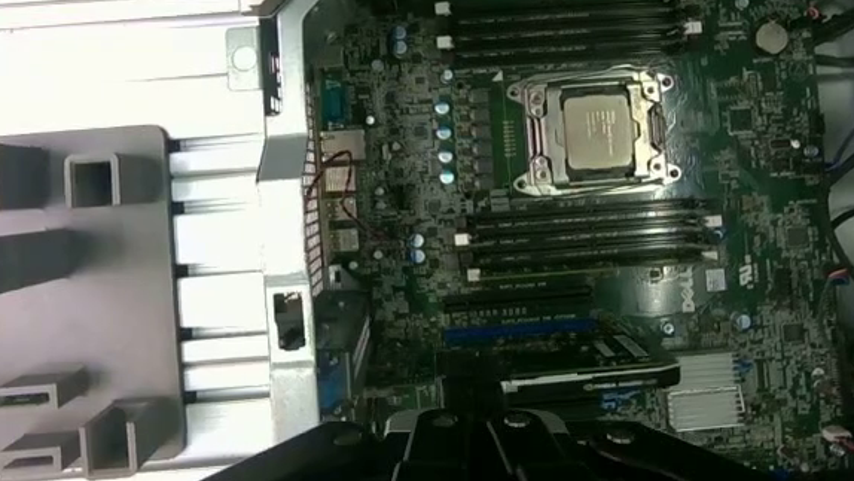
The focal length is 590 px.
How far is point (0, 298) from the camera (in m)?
0.360
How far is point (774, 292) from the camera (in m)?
0.359
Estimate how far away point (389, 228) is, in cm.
35.4
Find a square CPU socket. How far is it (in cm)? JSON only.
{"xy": [598, 121], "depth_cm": 35.3}
